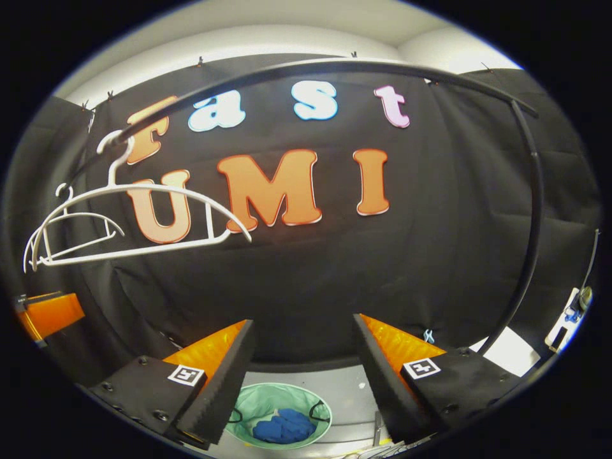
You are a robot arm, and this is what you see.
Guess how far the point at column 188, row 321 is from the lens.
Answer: Approx. 829 millimetres.
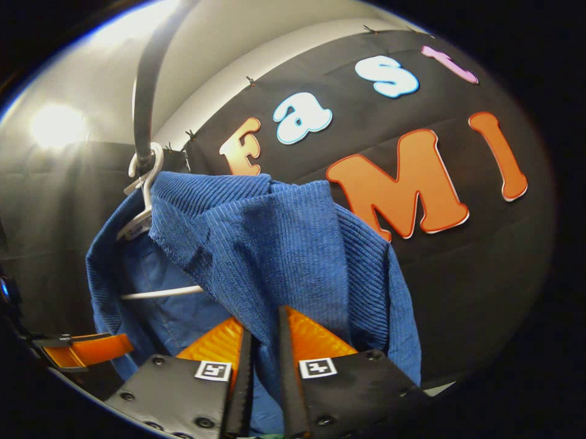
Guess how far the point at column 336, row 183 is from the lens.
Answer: Approx. 601 millimetres.
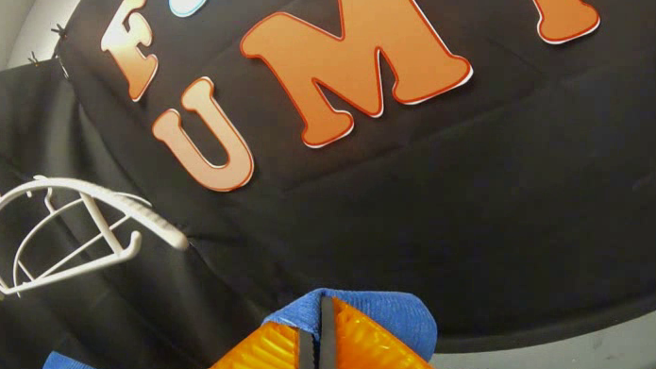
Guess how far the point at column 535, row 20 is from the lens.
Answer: Approx. 380 millimetres.
